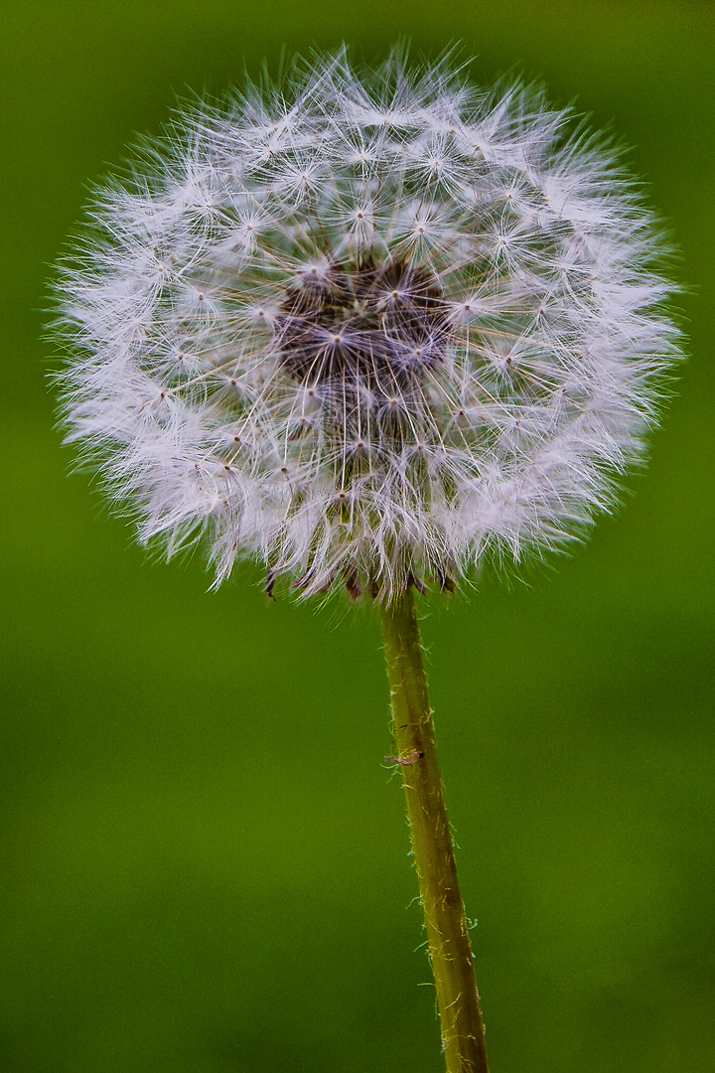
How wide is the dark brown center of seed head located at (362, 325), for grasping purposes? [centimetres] Just about 1.3 centimetres.
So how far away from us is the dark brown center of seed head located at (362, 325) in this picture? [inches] 4.4 inches.
